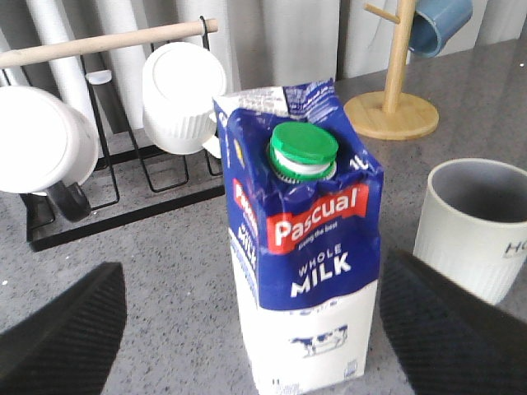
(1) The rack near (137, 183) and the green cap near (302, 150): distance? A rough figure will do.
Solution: 36 cm
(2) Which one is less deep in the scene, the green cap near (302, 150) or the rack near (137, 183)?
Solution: the green cap
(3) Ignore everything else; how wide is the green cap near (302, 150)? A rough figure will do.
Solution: 3 cm
